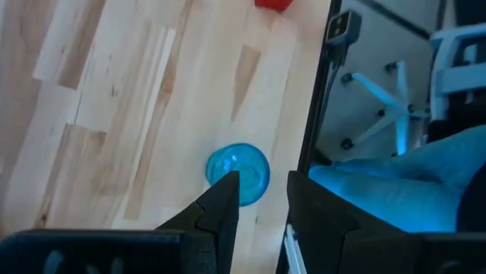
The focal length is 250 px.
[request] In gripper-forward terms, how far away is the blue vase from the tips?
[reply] approx. 14.8 centimeters
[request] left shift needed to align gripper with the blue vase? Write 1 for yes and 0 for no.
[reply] 1
